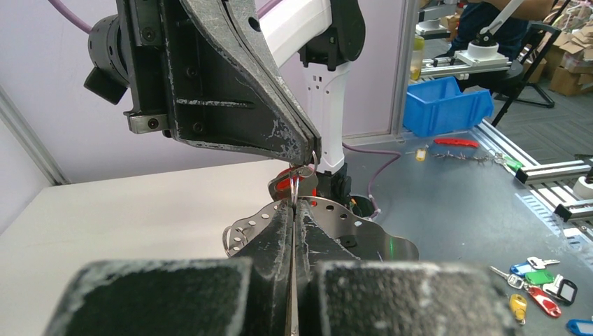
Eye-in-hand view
Prompt: As seen in the photo, which lies farther from the camera: the red key tag located at (542, 300) or the blue bin?
Response: The blue bin.

Prompt: Any idea how wide the blue bin is? In inches, please.
Response: 9.4 inches.

Prompt: please estimate depth for the silver key located at (515, 281)
In inches, please.
Response: 19.8 inches.

